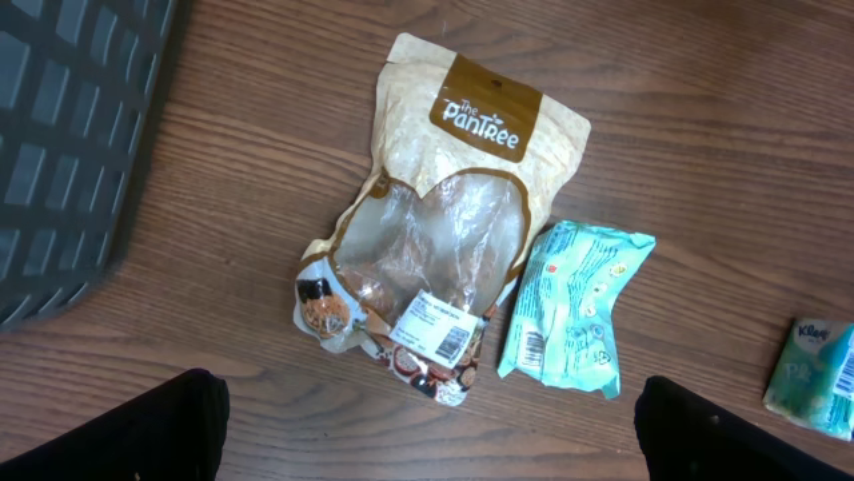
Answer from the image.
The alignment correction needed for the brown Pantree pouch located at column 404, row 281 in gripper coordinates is 0.01 m to the left and 0.07 m down.
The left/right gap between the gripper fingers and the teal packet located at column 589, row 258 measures 0.11 m to the right.
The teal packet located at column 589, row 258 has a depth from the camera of 0.29 m.
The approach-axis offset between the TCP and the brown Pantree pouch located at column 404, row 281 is 0.17 m.
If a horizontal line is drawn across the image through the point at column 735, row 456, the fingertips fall above it.
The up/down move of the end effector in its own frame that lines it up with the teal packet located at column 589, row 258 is 0.06 m down.
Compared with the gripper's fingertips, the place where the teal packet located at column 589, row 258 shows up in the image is higher.
